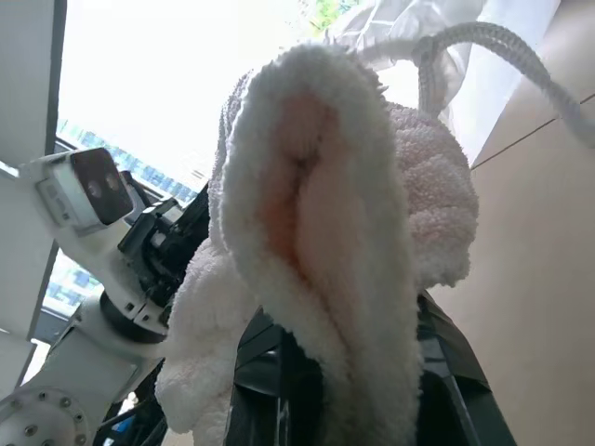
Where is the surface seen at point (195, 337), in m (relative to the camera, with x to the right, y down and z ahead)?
(-0.029, 0.034, 0.108)

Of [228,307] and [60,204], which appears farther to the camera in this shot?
[60,204]

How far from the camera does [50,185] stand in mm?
180

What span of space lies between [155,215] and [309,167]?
151 mm

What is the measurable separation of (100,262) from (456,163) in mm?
184

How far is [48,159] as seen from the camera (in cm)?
18.1

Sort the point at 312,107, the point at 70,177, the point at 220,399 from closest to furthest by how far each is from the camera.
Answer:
the point at 312,107 → the point at 220,399 → the point at 70,177

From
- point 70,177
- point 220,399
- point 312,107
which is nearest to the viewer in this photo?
point 312,107

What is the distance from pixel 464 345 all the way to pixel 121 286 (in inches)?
7.16

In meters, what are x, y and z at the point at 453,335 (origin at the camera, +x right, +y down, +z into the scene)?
(0.027, 0.019, 0.062)

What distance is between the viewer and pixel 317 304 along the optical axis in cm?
6.0

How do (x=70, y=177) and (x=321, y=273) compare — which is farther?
(x=70, y=177)

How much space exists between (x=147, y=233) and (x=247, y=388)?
15.3cm

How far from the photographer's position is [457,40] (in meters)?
0.145

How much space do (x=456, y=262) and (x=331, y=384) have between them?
0.032 metres

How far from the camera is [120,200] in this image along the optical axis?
0.662ft

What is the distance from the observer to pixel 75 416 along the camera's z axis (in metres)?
0.206

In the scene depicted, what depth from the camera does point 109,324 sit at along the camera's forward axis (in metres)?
0.221

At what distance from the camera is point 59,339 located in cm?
22.4

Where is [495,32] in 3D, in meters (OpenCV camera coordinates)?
(0.080, -0.076, 0.144)

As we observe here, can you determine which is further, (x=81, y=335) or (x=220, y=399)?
(x=81, y=335)

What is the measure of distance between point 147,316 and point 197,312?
0.117 metres

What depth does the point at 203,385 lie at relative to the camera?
0.101 meters
